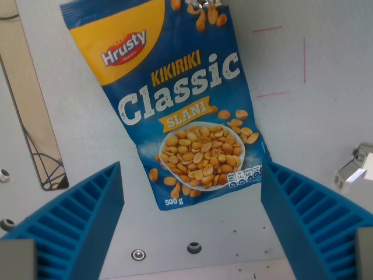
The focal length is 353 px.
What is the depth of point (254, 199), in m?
0.429
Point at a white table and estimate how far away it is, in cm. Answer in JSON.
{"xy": [315, 116], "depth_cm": 38.7}
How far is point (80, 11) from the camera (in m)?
0.305
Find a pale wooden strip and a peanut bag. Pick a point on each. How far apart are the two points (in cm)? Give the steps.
Pale wooden strip: at (29, 99), depth ≈ 36.9 cm
Peanut bag: at (175, 99), depth ≈ 33.9 cm
Gap across the image ≈ 15.2 cm
Depth gap = 36.9 - 33.9 = 3.0 cm
Straight-line distance = √(gap across the image² + depth gap²) = √(15.2² + 3.0²) = 15.5 cm
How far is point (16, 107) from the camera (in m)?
0.373
